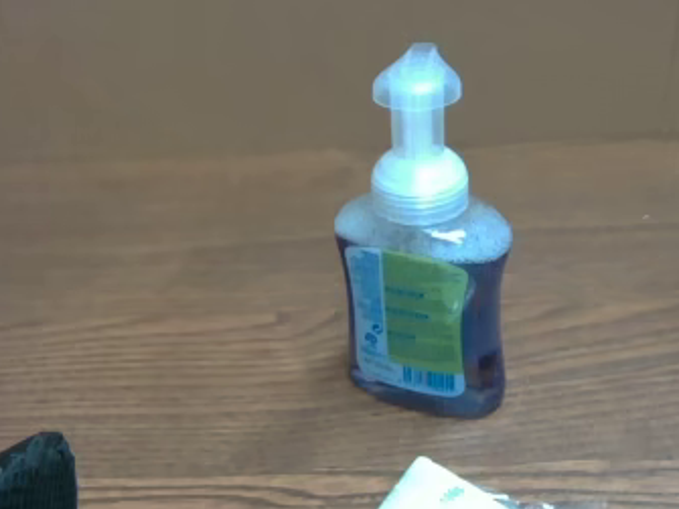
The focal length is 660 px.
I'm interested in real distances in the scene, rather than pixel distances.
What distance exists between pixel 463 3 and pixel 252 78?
0.639ft

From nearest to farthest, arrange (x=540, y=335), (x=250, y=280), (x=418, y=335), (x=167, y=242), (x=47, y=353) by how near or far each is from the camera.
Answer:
(x=418, y=335), (x=540, y=335), (x=47, y=353), (x=250, y=280), (x=167, y=242)

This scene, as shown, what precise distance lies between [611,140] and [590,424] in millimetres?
359

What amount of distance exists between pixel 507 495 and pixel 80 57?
0.512 m

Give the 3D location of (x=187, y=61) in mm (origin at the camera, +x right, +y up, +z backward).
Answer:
(-131, 169, -586)

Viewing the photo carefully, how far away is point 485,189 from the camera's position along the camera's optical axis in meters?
0.525

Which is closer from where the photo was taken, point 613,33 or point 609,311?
point 609,311

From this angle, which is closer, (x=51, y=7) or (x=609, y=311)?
(x=609, y=311)

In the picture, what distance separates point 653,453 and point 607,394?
0.040 m

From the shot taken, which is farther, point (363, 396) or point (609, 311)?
point (609, 311)

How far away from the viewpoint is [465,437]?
0.313m

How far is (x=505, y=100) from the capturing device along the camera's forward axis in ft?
1.903

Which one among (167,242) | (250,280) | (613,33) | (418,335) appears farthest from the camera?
(613,33)

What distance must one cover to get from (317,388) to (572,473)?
0.440ft

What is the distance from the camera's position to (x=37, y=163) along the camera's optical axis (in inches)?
25.58

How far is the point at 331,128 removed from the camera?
1.995ft

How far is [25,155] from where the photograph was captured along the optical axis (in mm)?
649

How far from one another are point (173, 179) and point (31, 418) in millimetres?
281

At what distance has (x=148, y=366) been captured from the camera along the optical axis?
1.250 feet

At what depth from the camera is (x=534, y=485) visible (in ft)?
0.935

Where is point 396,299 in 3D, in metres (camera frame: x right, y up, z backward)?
(0.026, -0.020, -0.297)

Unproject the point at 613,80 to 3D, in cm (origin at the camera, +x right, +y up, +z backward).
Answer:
(24.4, 15.5, -56.1)

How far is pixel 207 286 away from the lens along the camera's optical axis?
0.444m
